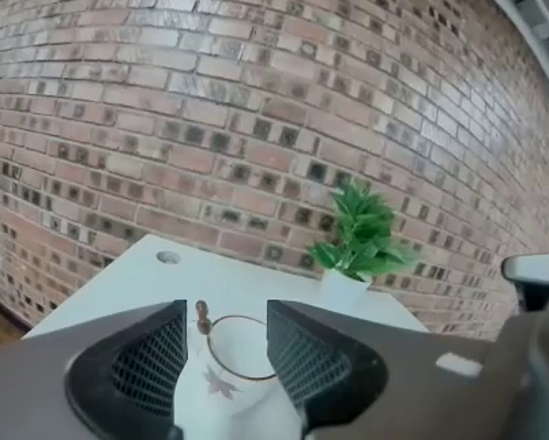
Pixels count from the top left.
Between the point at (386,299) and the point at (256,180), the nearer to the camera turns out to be the point at (256,180).
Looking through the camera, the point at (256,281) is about 0.490m away.
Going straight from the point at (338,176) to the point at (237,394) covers 0.522m.
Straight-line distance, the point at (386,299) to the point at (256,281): 0.459m.
